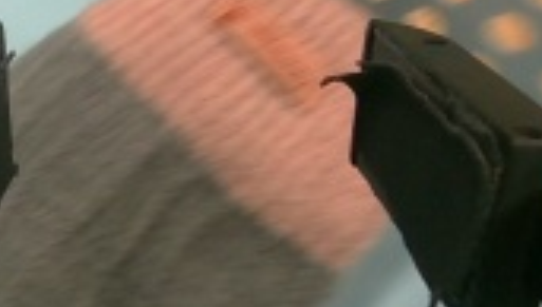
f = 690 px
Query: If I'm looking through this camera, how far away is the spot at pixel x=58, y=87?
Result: Around 0.181 metres.
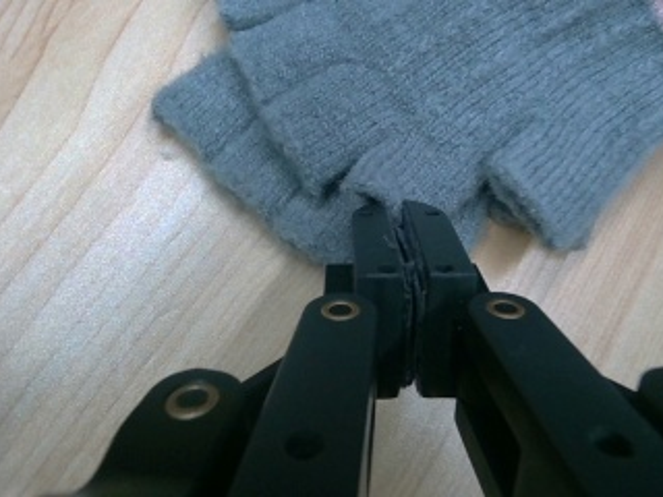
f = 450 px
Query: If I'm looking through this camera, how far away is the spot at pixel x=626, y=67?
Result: Around 0.119 metres.
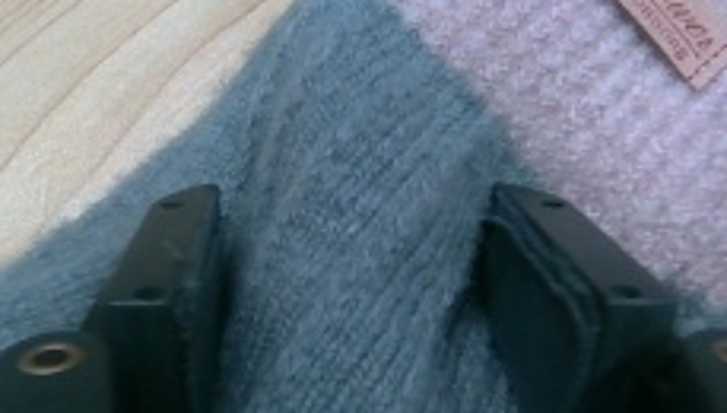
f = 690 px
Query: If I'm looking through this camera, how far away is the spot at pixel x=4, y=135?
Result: Around 0.126 metres.
